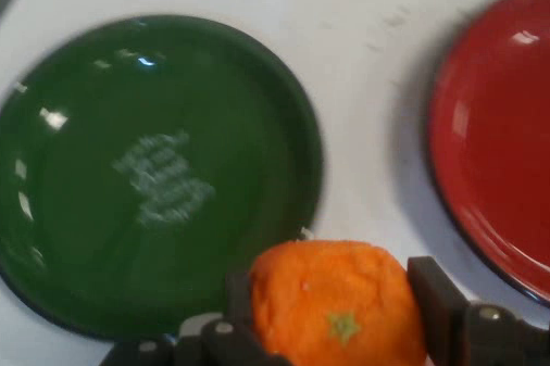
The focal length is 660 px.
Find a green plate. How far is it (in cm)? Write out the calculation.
Pixel: (80, 207)
Edge pixels: (17, 295), (270, 51)
Size in pixels = sqrt((270 - 17)^2 + (295 - 51)^2) = 351 px
True size ≈ 22.6 cm
Distance from the camera = focal length * true size / size in pixels = 660 * 22.6 / 351 = 42.5 cm
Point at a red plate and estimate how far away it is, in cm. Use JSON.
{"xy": [503, 142], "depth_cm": 43.5}
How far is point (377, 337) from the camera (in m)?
0.155
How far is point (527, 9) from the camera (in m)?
0.447
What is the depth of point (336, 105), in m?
0.454
